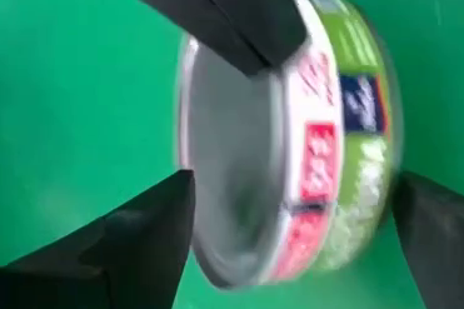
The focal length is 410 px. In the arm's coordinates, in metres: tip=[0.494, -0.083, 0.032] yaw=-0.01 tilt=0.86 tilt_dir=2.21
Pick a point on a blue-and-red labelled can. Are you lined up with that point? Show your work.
Blue-and-red labelled can: at (267, 123)
Going straight down, the gripper lands at: (298, 184)
Error right in the picture: about 0.007 m, ignoring height (the point only appears left of the landing spot because of the viewpoint)
Error up in the picture: about 0.010 m
Picture right, in the arm's axes = (cos(yaw), sin(yaw)) = (cos(-0.01), sin(-0.01)) = (1.000, -0.010)
Picture up, in the arm's axes = (-sin(yaw), cos(yaw)) = (0.010, 1.000)
Move = error right * picture right + error up * picture up = 0.007 * (1.000, -0.010) + 0.010 * (0.010, 1.000) = (0.007, 0.010) m
Goal = tip + move = (0.494, -0.083) + (0.007, 0.010) = (0.501, -0.073) m
Distance to move = sqrt(0.007^2 + 0.010^2) = 0.012 m
Lined up (within 0.02 m)? 0.012 < 0.02, so yes
